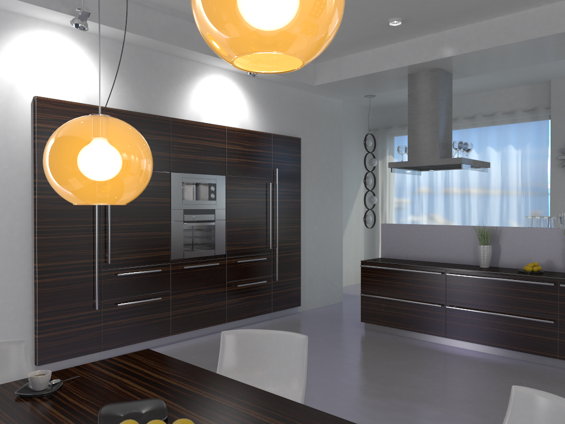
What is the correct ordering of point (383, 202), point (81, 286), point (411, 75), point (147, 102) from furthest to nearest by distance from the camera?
1. point (383, 202)
2. point (411, 75)
3. point (147, 102)
4. point (81, 286)

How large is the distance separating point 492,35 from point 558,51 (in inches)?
31.0

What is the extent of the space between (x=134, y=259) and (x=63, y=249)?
74 cm

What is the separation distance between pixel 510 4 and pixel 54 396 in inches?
200

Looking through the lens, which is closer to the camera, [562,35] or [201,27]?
[201,27]

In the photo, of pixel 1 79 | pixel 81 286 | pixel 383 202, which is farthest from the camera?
pixel 383 202

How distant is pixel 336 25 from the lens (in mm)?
1108

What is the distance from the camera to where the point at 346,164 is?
9.36 metres

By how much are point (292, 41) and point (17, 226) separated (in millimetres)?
4011

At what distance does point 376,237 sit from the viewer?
9.89 m

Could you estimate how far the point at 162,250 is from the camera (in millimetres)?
5292

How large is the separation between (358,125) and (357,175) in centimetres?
99

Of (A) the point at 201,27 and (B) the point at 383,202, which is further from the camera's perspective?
(B) the point at 383,202

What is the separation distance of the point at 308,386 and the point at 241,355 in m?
1.56

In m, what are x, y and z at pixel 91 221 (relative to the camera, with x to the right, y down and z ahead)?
(-1.83, 0.09, 4.71)

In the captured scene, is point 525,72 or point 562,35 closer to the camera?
point 562,35

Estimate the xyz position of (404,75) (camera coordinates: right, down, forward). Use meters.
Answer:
(1.57, -1.75, 6.28)

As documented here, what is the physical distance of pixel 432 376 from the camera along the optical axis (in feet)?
14.4

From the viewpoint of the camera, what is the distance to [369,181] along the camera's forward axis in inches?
341

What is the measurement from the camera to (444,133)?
6.03 metres

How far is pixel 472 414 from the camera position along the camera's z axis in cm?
359

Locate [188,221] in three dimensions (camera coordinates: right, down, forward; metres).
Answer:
(-1.17, 0.11, 6.12)

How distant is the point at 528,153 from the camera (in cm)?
795
